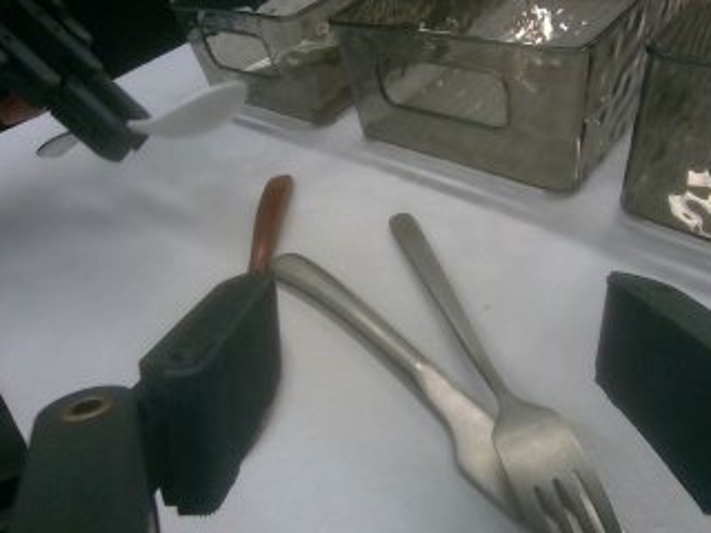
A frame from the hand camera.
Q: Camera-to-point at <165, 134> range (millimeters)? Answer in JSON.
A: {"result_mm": 277}
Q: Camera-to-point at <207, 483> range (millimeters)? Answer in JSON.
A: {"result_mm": 72}
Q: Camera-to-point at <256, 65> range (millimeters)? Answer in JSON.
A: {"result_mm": 353}
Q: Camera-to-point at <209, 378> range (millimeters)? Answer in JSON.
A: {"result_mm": 69}
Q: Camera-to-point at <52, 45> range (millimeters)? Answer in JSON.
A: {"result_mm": 278}
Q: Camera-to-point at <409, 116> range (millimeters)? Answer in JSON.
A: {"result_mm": 280}
